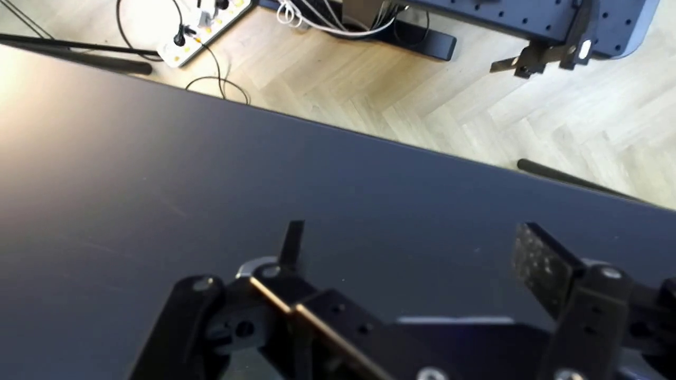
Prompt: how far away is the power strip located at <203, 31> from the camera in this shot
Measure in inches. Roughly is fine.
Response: 49 inches

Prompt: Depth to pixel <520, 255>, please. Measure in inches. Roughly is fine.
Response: 6 inches

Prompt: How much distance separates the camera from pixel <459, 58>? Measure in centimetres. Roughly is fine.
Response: 131 centimetres

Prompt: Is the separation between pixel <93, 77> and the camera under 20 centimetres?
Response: no

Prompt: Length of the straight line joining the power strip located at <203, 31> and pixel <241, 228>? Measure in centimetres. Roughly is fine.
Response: 97 centimetres

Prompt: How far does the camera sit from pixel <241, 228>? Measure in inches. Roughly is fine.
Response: 21 inches

